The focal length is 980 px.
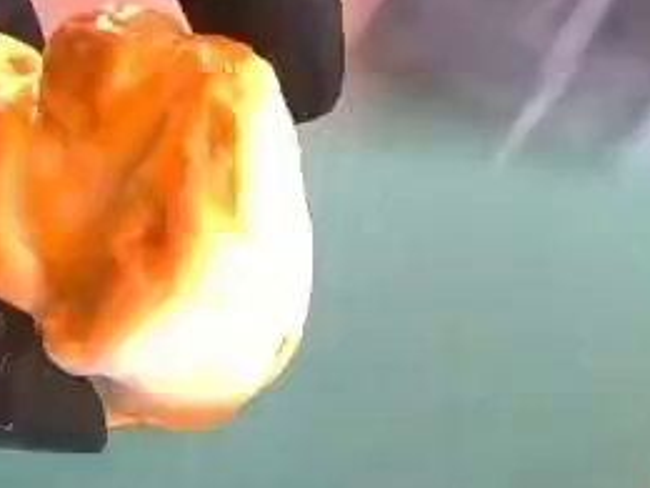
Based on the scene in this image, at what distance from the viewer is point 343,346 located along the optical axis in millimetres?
319

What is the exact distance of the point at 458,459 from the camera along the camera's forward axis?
29.0 cm

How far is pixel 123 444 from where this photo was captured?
27.5cm

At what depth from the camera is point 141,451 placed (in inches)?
10.76

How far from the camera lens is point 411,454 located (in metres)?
0.288

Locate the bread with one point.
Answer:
(81, 191)

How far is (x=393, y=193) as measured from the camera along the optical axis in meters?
0.387

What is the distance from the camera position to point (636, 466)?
0.297 meters

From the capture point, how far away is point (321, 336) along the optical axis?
0.320 metres
